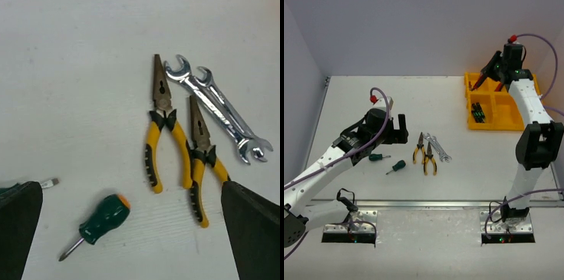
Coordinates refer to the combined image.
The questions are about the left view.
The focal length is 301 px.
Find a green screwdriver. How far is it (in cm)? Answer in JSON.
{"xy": [100, 219], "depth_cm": 31.4}
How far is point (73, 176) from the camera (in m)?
0.337
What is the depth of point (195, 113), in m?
0.361
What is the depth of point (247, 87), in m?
0.389
